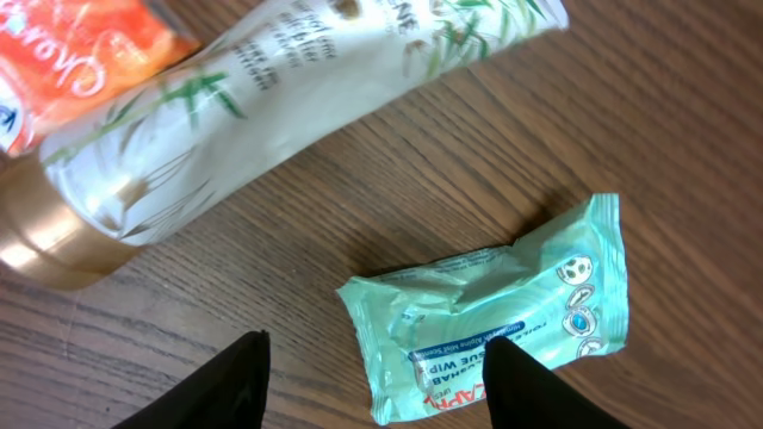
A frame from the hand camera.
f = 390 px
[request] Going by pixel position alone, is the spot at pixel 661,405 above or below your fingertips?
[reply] below
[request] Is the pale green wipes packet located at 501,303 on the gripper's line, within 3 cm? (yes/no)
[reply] no
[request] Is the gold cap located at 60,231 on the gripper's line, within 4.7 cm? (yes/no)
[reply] no
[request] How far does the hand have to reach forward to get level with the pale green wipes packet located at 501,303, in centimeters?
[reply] 6.1 cm
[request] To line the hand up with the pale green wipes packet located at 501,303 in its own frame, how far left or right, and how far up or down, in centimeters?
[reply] 5.2 cm right / 3.1 cm down
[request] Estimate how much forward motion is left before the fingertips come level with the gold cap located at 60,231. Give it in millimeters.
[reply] 31 mm
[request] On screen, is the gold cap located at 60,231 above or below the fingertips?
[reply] above
